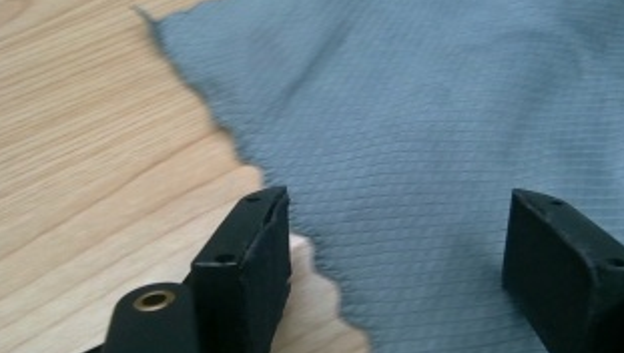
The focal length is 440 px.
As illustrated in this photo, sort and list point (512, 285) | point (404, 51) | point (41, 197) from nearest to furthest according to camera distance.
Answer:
point (512, 285) < point (41, 197) < point (404, 51)

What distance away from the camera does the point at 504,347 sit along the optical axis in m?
0.094

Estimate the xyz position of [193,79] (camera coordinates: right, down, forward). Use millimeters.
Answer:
(-38, -31, 147)

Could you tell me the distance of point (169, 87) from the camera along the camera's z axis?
0.145 metres

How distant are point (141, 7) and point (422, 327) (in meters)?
0.149

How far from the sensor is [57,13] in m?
0.169

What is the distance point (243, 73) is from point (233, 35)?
0.063 feet

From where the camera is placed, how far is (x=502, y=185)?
11.7 centimetres

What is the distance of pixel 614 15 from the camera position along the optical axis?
152mm

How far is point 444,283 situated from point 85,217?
9.5 centimetres

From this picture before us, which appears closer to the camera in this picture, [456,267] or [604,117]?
[456,267]

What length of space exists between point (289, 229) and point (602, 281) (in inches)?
2.88

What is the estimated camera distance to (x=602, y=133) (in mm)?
124

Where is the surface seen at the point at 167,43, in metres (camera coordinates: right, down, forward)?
(-0.049, -0.045, 0.157)

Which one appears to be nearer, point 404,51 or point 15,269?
point 15,269

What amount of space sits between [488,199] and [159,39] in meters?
0.122

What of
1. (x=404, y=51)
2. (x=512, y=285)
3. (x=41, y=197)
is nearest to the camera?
(x=512, y=285)

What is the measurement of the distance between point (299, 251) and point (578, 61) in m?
0.113

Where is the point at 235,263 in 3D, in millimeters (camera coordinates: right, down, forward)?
(-11, 13, 67)

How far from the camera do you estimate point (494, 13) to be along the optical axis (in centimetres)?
15.7

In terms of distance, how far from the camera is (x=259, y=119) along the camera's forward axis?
136 mm

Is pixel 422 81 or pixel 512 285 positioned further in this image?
pixel 422 81

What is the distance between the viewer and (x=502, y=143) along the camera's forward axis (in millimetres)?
124
